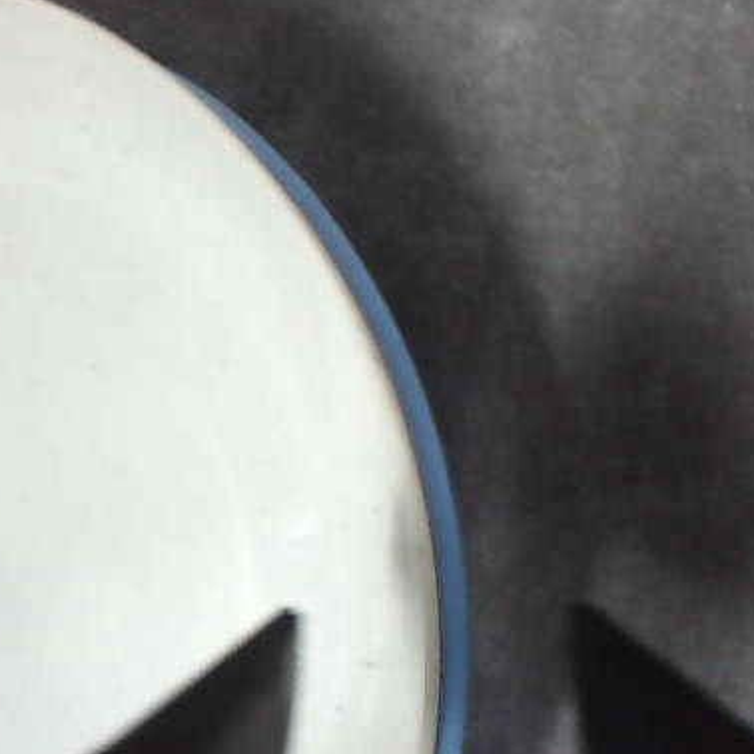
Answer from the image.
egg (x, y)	not in this picture
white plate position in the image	(38, 443)
